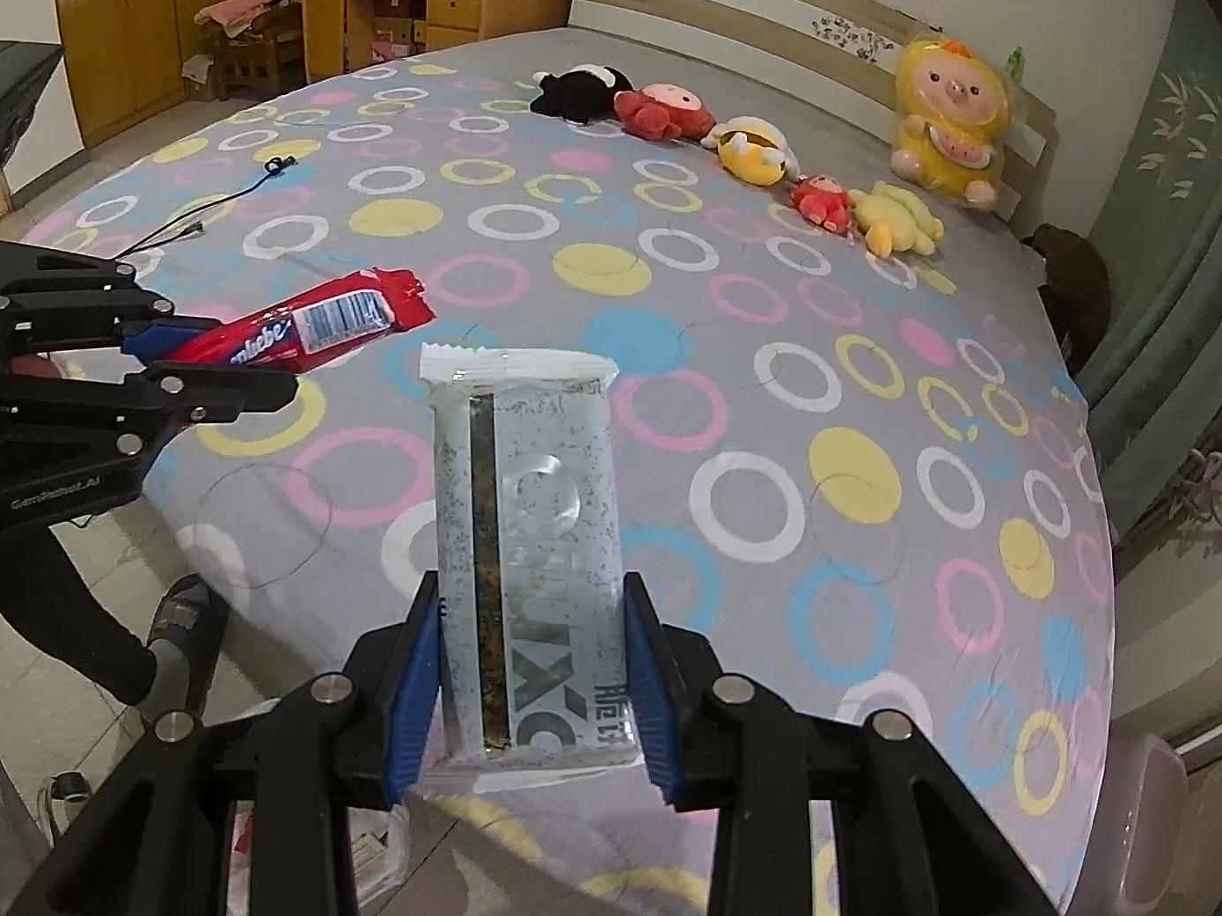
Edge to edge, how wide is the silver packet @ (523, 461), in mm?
Roughly 37 mm.

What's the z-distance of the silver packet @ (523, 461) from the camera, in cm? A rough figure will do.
Roughly 12 cm.

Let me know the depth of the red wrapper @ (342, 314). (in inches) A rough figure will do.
Roughly 7 in.

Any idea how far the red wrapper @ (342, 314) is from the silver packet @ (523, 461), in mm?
Roughly 92 mm.

